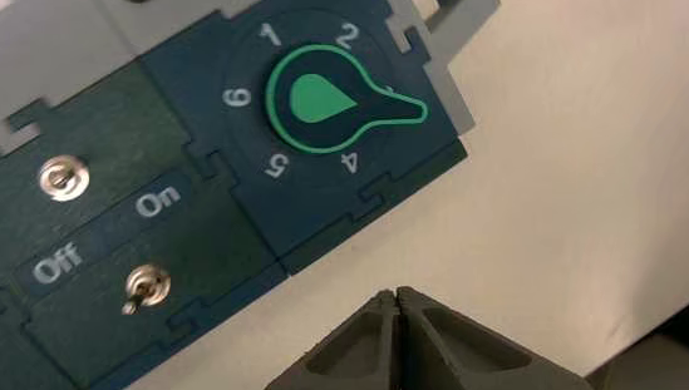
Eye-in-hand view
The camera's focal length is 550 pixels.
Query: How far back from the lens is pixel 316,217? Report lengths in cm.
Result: It's roughly 24.0 centimeters from the lens.
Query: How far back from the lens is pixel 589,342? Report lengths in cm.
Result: It's roughly 39.8 centimeters from the lens.
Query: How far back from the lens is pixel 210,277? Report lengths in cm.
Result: It's roughly 23.3 centimeters from the lens.
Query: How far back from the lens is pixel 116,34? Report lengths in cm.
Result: It's roughly 21.0 centimeters from the lens.
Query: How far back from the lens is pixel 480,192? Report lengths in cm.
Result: It's roughly 35.5 centimeters from the lens.
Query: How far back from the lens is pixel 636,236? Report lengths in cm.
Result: It's roughly 39.1 centimeters from the lens.
